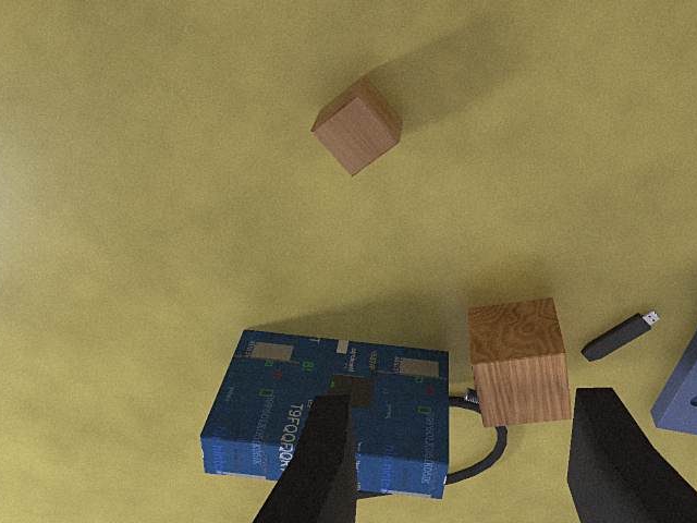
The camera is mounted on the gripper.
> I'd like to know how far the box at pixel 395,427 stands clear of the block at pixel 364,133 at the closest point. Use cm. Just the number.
12.0
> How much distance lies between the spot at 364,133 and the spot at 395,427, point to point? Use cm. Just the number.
15.0
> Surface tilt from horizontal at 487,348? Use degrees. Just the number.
90
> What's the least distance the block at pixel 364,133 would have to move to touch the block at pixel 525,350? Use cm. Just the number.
11.0
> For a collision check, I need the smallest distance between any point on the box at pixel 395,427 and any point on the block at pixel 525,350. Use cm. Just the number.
1.6
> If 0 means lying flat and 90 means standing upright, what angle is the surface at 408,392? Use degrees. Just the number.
90
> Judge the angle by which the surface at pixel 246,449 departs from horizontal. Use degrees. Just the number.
0
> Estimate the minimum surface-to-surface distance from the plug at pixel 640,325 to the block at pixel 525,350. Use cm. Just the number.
1.3
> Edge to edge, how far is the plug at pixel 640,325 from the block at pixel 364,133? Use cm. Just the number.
16.9
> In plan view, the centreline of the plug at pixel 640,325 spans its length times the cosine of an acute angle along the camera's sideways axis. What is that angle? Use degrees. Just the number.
47
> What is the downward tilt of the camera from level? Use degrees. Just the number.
56
